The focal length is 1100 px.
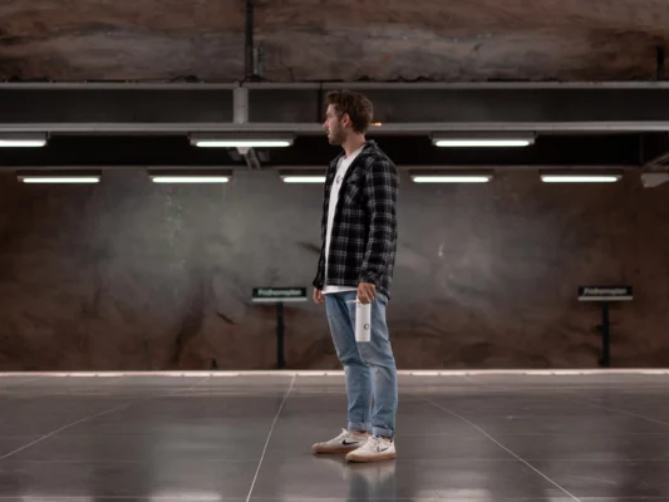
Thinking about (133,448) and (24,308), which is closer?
(133,448)

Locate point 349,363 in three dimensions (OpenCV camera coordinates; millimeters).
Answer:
(83, 615, 6007)

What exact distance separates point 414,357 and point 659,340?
5374 mm

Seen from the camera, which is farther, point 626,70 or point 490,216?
point 490,216

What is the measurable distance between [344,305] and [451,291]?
18.1 metres

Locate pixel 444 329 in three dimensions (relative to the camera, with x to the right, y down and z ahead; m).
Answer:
(2.40, 1.71, 23.83)

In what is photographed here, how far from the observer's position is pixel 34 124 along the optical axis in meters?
15.7

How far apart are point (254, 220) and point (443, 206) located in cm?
415

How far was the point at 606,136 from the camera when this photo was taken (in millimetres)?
20692

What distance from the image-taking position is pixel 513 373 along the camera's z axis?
18.1 meters

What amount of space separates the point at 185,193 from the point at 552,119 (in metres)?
10.3

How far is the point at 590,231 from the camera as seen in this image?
24.0 metres

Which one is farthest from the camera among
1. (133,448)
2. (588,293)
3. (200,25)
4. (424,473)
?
(588,293)

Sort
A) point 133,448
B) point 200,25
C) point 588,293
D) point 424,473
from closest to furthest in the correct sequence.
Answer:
point 424,473 → point 133,448 → point 200,25 → point 588,293

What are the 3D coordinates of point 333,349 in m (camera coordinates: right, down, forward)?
(-0.02, 2.11, 23.57)

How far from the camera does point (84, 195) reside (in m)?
24.0

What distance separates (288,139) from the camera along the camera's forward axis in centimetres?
1526

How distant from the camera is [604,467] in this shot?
17.4 ft

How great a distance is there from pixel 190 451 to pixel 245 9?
346 inches

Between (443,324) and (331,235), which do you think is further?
(443,324)

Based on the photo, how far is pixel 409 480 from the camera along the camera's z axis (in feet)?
16.1

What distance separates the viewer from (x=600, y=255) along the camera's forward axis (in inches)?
943

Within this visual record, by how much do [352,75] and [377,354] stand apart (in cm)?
1185
